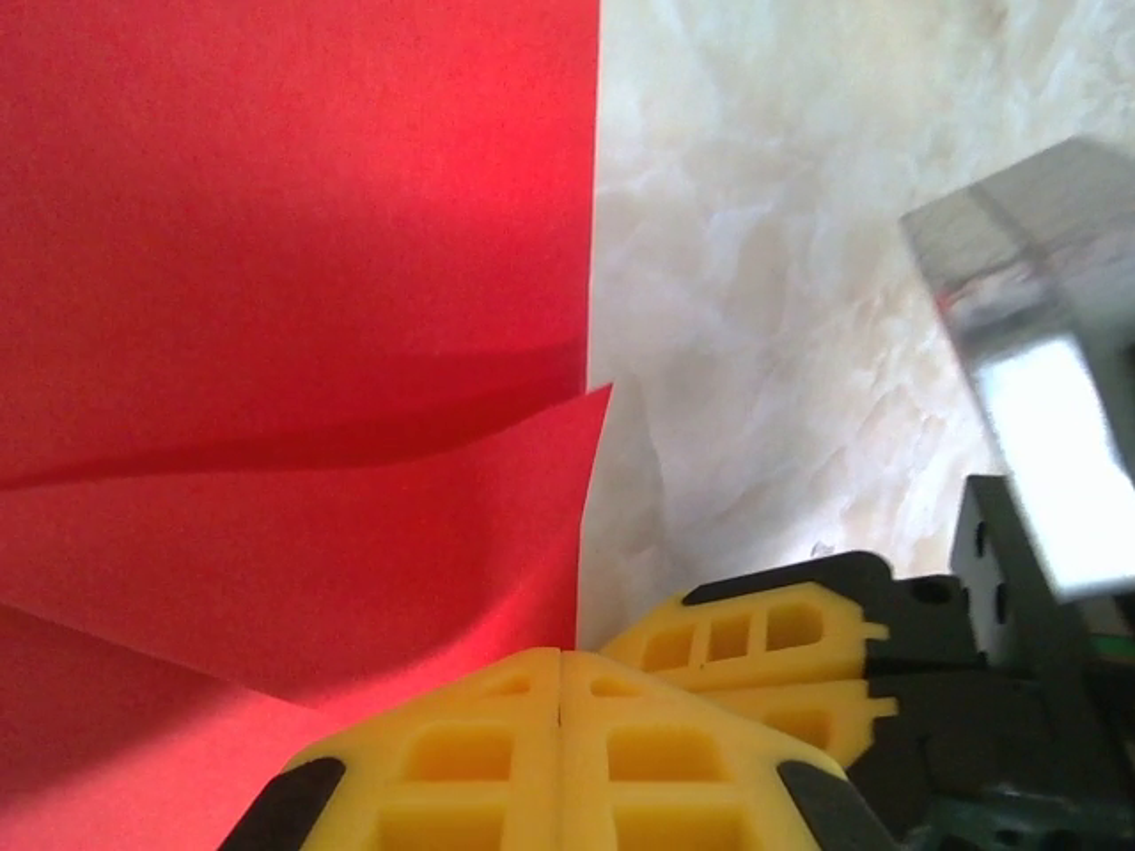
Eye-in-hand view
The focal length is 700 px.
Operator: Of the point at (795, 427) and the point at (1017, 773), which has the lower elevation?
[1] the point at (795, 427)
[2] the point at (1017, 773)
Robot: [1] the point at (795, 427)
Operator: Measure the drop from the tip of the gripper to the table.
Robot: 3cm
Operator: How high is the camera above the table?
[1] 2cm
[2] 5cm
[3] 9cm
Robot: [3] 9cm
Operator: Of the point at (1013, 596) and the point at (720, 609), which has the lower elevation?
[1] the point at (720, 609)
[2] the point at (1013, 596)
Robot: [1] the point at (720, 609)
